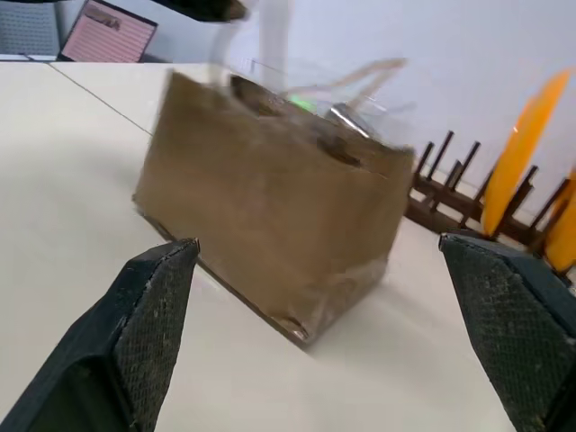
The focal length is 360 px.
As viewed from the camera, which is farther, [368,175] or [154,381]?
[368,175]

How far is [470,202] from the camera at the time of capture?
1.624 ft

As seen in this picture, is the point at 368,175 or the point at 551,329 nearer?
the point at 551,329

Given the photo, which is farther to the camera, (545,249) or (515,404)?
(545,249)

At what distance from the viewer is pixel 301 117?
0.24 metres

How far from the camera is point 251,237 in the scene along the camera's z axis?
0.25 meters

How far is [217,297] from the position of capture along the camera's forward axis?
268 millimetres

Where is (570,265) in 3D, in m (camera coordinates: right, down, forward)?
(0.320, 0.057, 0.386)

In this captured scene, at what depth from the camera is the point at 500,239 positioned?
1.430 feet

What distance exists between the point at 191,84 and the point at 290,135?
0.304 feet

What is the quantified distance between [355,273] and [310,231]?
5.8cm

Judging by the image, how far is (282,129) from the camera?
23.4cm

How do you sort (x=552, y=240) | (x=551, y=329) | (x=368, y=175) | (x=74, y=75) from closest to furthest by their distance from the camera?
(x=551, y=329) → (x=368, y=175) → (x=552, y=240) → (x=74, y=75)

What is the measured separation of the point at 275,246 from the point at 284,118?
8.8cm

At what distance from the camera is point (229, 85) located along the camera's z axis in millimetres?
279

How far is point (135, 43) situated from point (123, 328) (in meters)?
1.08

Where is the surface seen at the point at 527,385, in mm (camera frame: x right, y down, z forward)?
(47, 33, 67)

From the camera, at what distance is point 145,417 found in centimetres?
6.7

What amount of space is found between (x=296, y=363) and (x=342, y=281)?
6.4 cm

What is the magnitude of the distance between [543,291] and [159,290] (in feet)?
0.25

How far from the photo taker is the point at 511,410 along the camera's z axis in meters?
0.07

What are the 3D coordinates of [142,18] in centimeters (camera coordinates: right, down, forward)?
(-37.9, -53.1, 94.0)

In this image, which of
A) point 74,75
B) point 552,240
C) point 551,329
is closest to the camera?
point 551,329
